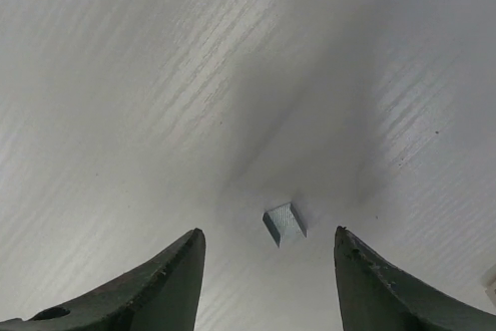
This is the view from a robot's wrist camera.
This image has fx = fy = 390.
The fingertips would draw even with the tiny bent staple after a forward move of 0.012 meters.
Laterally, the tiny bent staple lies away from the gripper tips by 0.006 meters to the right.
